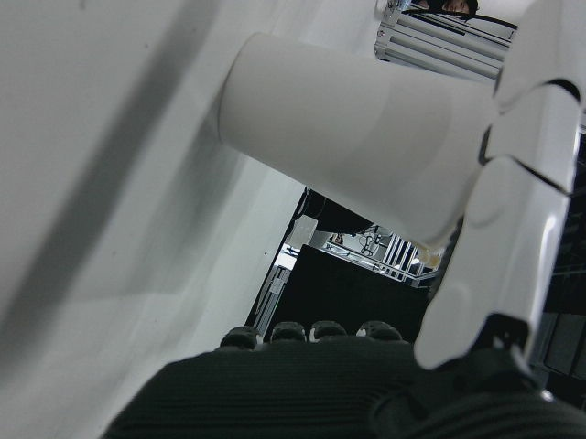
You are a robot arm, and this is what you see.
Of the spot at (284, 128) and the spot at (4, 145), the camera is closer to the spot at (4, 145).
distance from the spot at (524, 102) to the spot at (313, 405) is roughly 74 millimeters
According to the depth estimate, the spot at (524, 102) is 87 millimeters from the camera.
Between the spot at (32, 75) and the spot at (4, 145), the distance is 15 millimeters.
